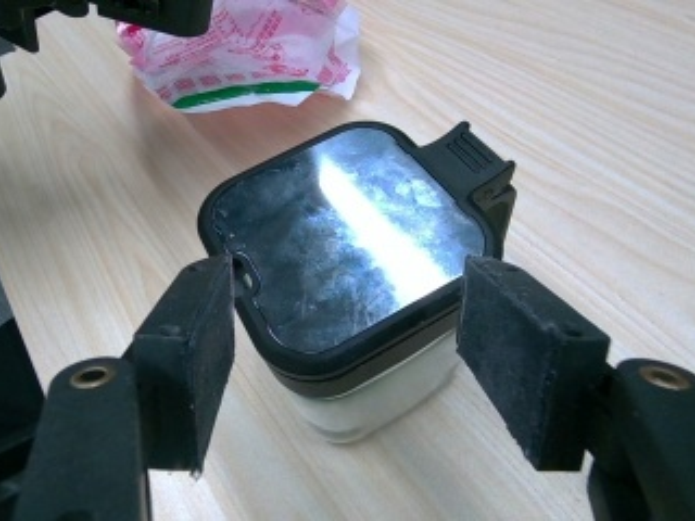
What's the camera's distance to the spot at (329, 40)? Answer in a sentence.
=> The camera sees the spot at (329, 40) at a depth of 287 mm.
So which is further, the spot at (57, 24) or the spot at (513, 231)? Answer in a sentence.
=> Ranking the spot at (57, 24) and the spot at (513, 231) by depth, the farther comes out as the spot at (57, 24).
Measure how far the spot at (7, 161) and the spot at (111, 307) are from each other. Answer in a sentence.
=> In the real scene, the spot at (7, 161) and the spot at (111, 307) are separated by 154 mm, point to point.
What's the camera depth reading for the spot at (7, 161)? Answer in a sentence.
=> From the viewpoint of this photo, the spot at (7, 161) is 293 mm away.
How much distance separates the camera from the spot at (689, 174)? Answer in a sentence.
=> Looking through the camera, the spot at (689, 174) is about 248 mm away.
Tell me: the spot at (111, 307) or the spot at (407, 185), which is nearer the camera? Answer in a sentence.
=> Depth-wise, of the spot at (111, 307) and the spot at (407, 185), the nearer is the spot at (407, 185).
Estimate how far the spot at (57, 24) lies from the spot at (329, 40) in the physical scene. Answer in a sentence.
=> From the spot at (329, 40) to the spot at (57, 24) it is 264 mm.
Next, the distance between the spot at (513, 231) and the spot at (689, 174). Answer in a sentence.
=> The segment joining the spot at (513, 231) and the spot at (689, 174) has a length of 94 mm.
